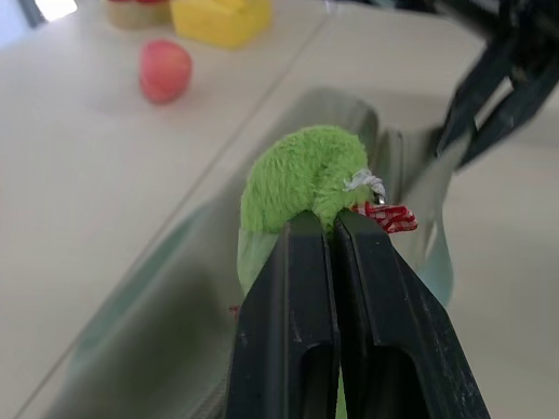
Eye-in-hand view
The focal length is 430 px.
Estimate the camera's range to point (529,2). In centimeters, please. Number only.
17.7
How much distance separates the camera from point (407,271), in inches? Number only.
2.8
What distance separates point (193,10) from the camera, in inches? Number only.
21.8
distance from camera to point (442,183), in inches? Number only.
7.1
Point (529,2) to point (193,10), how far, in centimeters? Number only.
47.2
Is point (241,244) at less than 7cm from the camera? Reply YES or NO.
NO
